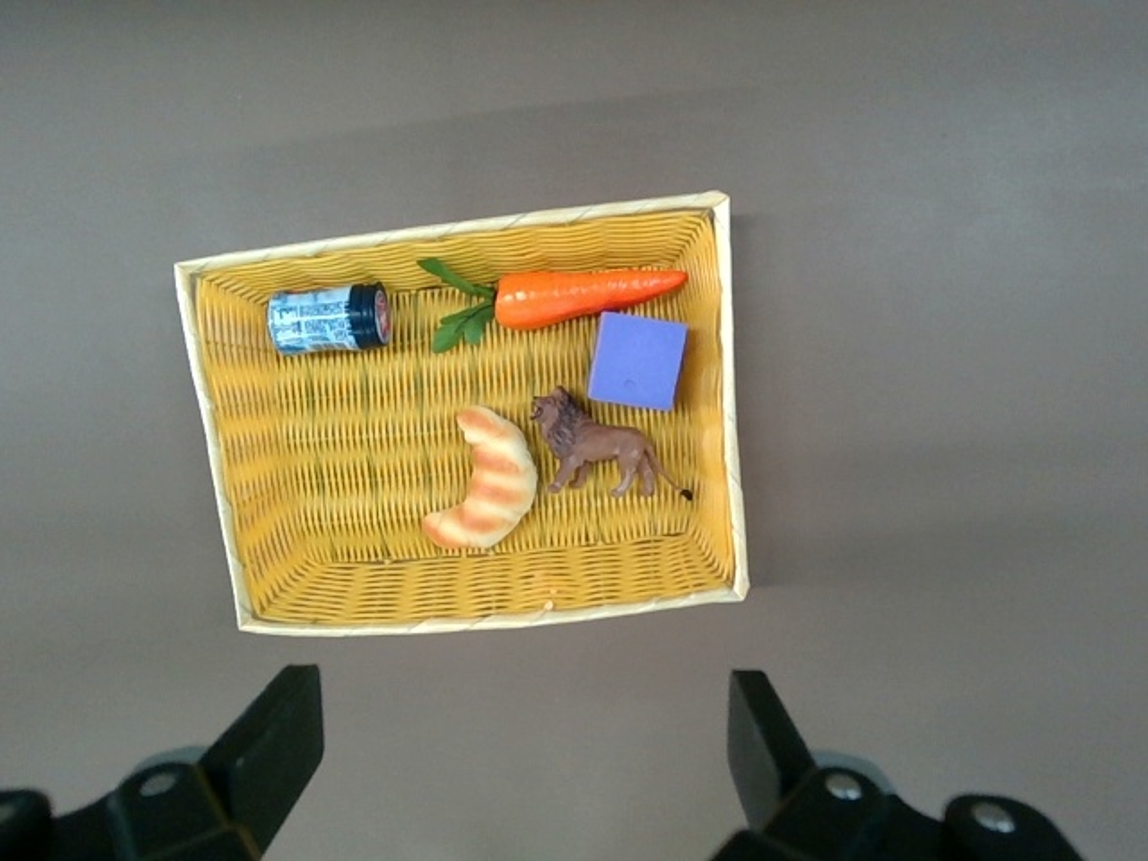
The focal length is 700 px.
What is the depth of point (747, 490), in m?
0.560
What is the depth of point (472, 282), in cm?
53.1
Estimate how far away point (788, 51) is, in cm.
51.2
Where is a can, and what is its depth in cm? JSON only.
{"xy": [341, 318], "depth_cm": 49.5}
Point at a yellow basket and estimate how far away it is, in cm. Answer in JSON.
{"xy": [332, 447], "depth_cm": 56.3}
